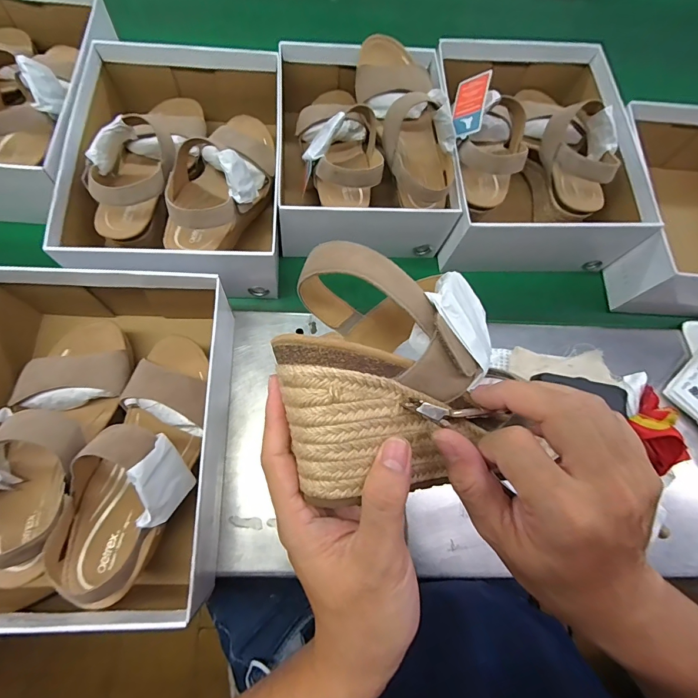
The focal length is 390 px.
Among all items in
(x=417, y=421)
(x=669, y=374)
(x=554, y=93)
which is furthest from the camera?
(x=554, y=93)

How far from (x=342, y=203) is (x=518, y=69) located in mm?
377

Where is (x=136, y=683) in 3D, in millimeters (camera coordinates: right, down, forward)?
(-538, 841, 966)

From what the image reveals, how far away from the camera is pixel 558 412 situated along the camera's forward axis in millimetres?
182

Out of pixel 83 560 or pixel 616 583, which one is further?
pixel 83 560

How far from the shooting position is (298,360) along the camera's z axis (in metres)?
0.184

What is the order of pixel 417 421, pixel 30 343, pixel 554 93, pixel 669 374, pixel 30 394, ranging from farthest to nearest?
pixel 554 93 > pixel 669 374 > pixel 30 343 > pixel 30 394 > pixel 417 421

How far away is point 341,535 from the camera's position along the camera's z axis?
198 mm

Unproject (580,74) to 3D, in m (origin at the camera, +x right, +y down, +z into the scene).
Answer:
(0.336, -0.401, 0.593)

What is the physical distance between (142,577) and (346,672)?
10.92 inches

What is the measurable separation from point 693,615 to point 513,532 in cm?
12.0

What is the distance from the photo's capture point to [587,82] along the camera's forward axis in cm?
59.0

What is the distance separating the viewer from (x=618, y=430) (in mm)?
194

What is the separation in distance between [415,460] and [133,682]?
4.026 feet

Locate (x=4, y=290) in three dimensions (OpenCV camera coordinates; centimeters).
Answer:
(-35.9, -6.1, 38.7)

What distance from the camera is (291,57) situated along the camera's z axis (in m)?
0.526

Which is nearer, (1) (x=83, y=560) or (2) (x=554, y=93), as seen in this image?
(1) (x=83, y=560)

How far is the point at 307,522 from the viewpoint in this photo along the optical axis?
196mm

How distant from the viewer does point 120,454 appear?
11.92 inches

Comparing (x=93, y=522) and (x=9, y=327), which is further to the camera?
(x=9, y=327)

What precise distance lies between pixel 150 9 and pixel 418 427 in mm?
882

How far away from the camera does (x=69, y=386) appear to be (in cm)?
36.4

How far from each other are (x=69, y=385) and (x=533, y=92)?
0.734 metres
